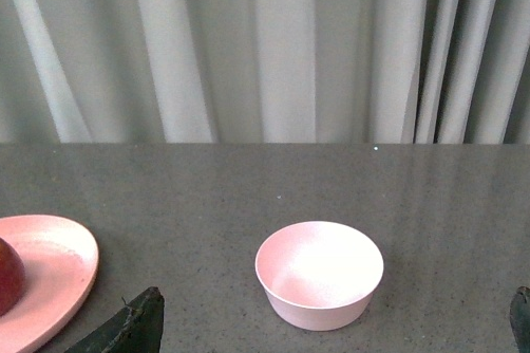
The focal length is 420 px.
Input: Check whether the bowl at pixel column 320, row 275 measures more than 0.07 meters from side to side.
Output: yes
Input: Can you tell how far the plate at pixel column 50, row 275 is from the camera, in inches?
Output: Somewhere near 17 inches.
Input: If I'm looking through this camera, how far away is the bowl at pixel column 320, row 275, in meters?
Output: Looks like 0.45 meters.
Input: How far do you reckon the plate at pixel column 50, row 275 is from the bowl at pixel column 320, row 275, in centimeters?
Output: Roughly 28 centimeters in a straight line.
